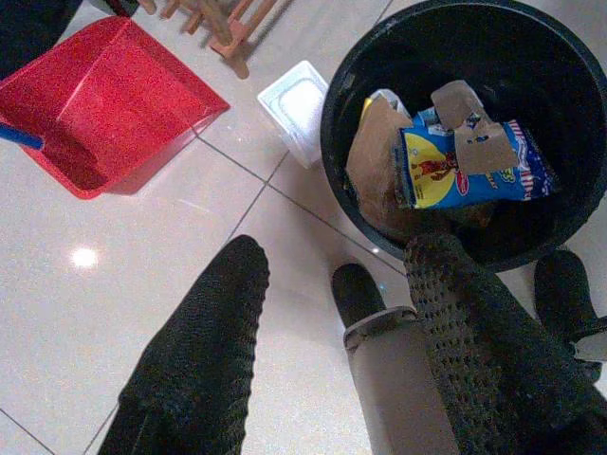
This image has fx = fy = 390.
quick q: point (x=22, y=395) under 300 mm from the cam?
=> no
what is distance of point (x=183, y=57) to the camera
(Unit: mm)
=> About 613 mm from the camera.
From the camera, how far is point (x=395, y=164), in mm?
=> That's 461 mm.
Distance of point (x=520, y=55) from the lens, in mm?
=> That's 393 mm.
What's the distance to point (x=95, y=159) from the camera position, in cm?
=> Maybe 62.8 cm.
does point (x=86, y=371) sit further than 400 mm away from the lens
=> yes
